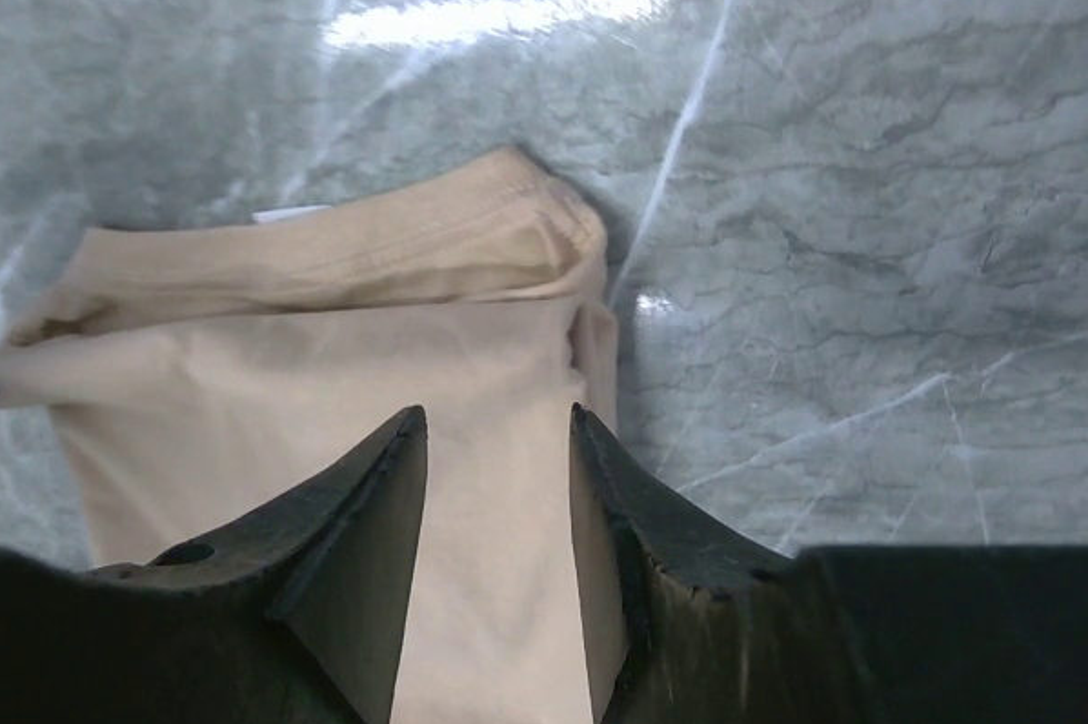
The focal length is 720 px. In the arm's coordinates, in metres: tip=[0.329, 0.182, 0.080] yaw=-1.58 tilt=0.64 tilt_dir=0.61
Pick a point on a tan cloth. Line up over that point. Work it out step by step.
Tan cloth: at (208, 366)
Where the gripper would land: (563, 355)
Offset right in the image ≈ -0.117 m
Offset up in the image ≈ -0.019 m
Image right, in the arm's axes = (cos(yaw), sin(yaw)) = (cos(-1.58), sin(-1.58)) = (-0.009, -1.000)
Image up, in the arm's axes = (-sin(yaw), cos(yaw)) = (1.000, -0.009)
Move = offset right · image right + offset up · image up = -0.117 · (-0.009, -1.000) + (-0.019) · (1.000, -0.009) = (-0.018, 0.117) m
Target = tip + move = (0.329, 0.182) + (-0.018, 0.117) = (0.311, 0.299) m
Length of the move = √((-0.018)² + 0.117²) = 0.118 m
Lined up before moving (within 0.02 m)? 0.118 ≥ 0.02, so no
